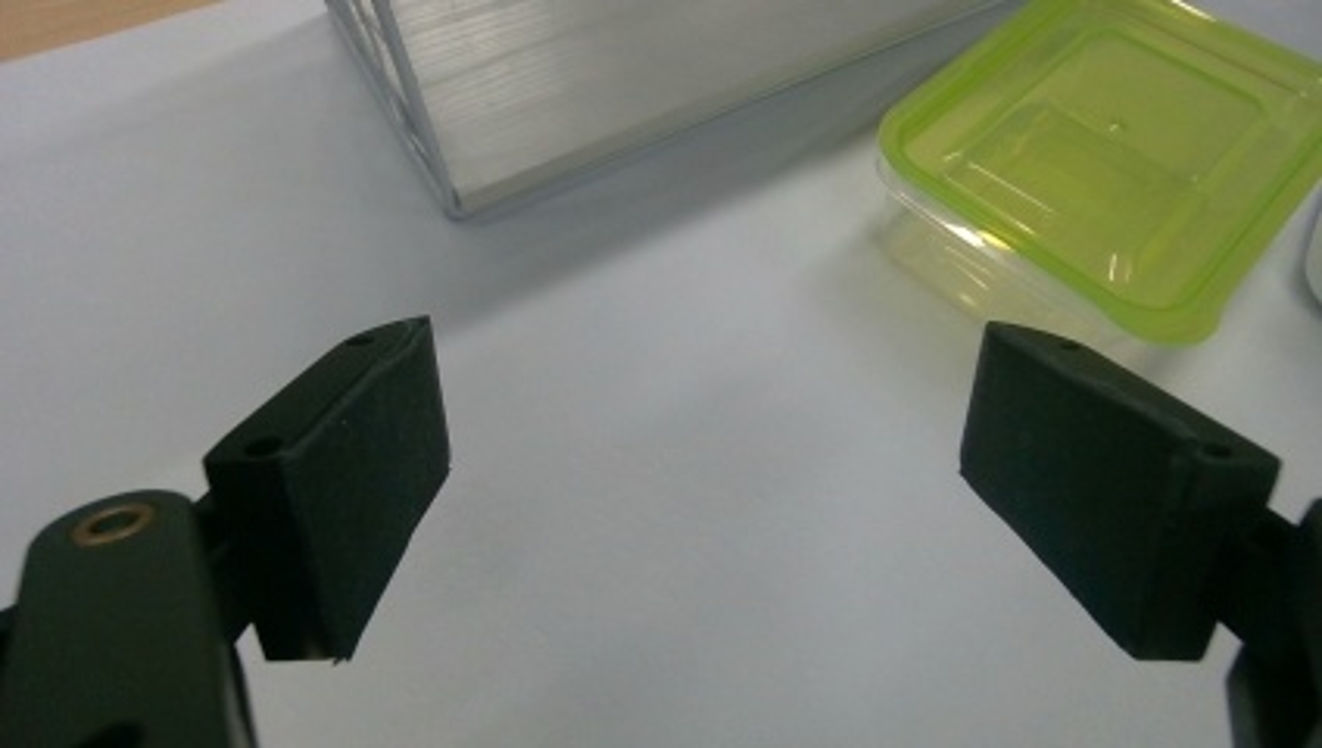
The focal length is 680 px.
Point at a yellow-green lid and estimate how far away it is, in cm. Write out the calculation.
Pixel: (1114, 135)
Opposite edges: (987, 38), (1274, 232)
Size in pixels = √((1274 − 987)² + (232 − 38)²) = 346 px
True size ≈ 11.1 cm
Distance = focal length × true size ÷ size in pixels = 680 × 11.1 ÷ 346 = 21.8 cm
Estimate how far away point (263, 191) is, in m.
0.265
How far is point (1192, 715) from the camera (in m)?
0.181
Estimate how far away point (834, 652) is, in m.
0.187
